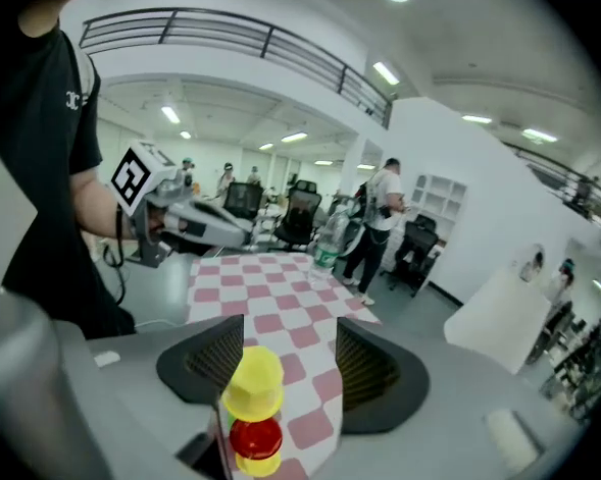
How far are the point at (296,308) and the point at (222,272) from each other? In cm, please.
I get 31.2 cm.
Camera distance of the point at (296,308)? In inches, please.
Approximately 18.8 in.
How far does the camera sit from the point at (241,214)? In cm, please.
Its depth is about 178.4 cm.
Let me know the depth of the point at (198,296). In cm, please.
Maybe 41.1 cm.
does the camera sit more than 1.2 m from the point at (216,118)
yes
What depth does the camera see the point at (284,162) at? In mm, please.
The camera is 5066 mm from the point at (284,162).
